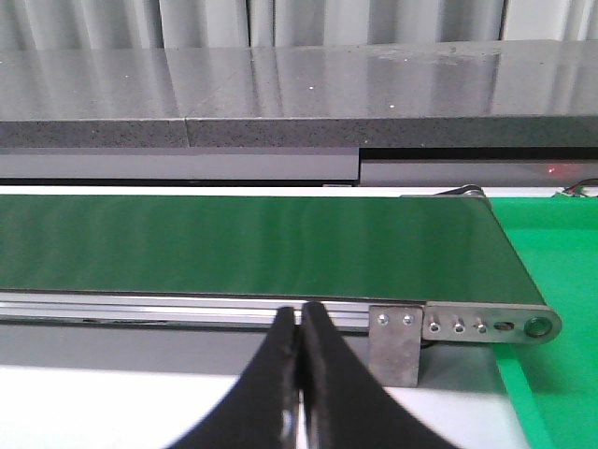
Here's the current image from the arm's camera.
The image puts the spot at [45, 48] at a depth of 120 centimeters.
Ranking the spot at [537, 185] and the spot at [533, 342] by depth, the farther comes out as the spot at [537, 185].
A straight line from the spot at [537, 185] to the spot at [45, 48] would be 120 centimeters long.
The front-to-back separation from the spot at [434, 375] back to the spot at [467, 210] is 7 centimeters.
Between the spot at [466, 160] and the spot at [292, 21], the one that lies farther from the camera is the spot at [292, 21].
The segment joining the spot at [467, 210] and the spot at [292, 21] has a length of 87 centimeters.
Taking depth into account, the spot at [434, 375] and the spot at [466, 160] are 34 centimeters apart.
